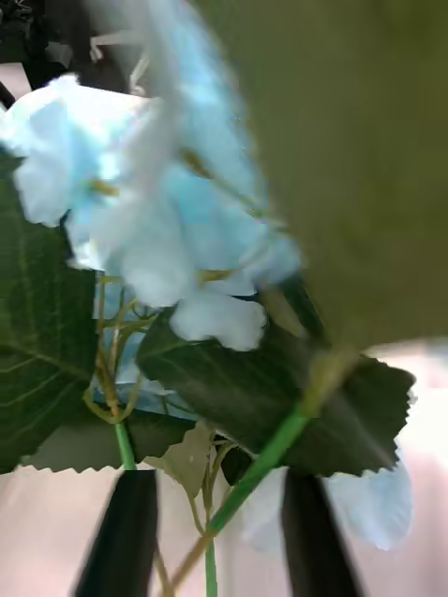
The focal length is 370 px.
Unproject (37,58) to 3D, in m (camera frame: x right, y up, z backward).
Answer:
(-0.235, 0.307, -0.461)

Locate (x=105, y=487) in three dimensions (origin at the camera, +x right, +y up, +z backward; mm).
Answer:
(-62, -100, -191)

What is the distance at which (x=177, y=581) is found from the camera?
6.76 inches

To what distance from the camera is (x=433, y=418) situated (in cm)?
21.9

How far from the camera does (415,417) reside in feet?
0.717

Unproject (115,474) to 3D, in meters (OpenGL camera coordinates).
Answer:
(-0.057, -0.094, -0.195)

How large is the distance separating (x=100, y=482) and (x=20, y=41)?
1.699 ft

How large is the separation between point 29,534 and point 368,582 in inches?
6.61

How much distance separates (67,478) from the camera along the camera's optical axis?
0.193 m

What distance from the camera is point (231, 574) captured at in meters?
0.174

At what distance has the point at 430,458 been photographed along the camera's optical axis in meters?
0.207

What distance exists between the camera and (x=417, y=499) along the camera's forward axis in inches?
7.72

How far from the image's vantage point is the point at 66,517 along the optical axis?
0.183 meters

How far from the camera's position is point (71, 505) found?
0.611ft

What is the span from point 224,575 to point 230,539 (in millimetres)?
15

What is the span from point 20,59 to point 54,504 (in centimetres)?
51.9
